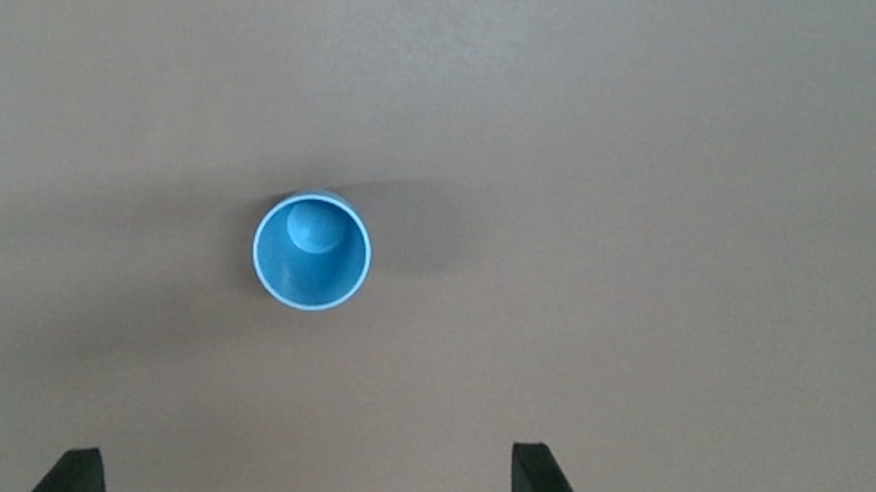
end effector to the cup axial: 39.6 cm
